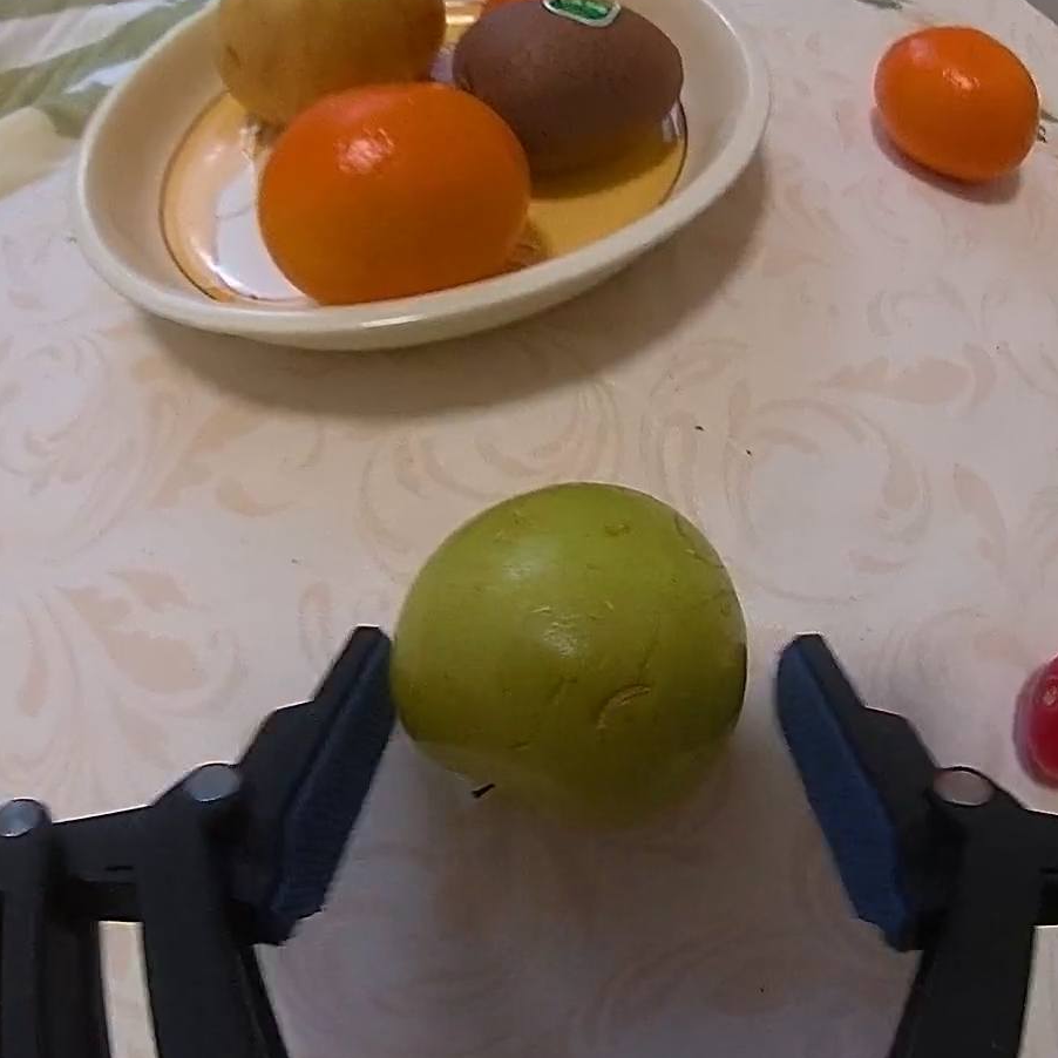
Estimate the camera's range to the larger orange located at (391, 191). Report lengths in centimeters.
12.8
Please give distance of the larger orange located at (391, 191) from the yellow apple located at (325, 6). Report lengths in centimeters.
8.3
Would you say the green apple located at (567, 663) is wider than 3 cm? Write 1 for yes and 0 for no.
1
